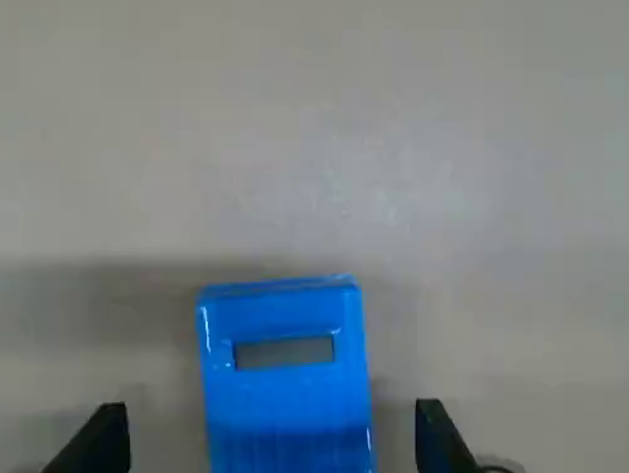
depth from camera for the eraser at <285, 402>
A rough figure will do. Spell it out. fifteen centimetres
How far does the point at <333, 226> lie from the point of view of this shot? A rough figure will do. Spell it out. eighteen centimetres
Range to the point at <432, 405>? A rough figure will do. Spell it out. thirteen centimetres
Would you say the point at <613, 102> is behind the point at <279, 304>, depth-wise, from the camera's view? yes
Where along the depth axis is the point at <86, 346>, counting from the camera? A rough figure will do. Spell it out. seventeen centimetres
